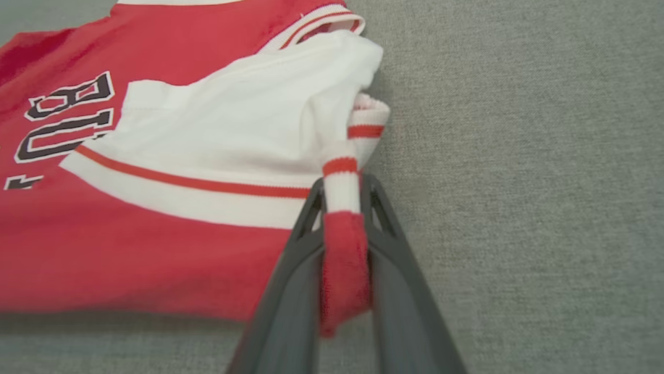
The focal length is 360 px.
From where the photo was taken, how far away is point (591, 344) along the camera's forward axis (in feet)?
0.359

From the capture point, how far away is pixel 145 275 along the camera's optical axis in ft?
0.417

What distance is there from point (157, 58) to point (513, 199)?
20.9 centimetres

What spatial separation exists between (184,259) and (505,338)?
0.109 m

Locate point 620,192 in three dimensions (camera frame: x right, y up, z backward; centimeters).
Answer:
(10.5, -0.2, -12.8)

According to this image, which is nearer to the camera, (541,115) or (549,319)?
(549,319)

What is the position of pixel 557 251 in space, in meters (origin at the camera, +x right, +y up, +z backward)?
(0.078, -0.022, -0.123)

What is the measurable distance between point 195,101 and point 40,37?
17.5 cm

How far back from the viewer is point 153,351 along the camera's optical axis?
5.44 inches

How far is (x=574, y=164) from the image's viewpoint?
13.6cm

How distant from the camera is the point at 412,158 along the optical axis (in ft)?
0.495

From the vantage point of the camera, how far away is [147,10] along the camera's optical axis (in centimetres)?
23.8

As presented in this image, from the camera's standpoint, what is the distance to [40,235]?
14.6 cm

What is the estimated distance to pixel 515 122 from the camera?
0.493 feet

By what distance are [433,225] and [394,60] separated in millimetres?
93

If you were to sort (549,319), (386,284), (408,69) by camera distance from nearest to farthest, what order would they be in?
1. (386,284)
2. (549,319)
3. (408,69)

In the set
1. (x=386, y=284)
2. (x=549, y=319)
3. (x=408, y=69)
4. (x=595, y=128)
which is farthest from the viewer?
(x=408, y=69)

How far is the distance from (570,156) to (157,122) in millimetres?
181

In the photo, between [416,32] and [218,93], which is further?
[416,32]

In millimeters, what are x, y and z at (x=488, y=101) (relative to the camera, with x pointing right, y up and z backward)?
(71, 38, -158)

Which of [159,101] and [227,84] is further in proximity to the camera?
[159,101]

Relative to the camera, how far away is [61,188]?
0.149m

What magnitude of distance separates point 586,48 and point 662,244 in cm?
9.8
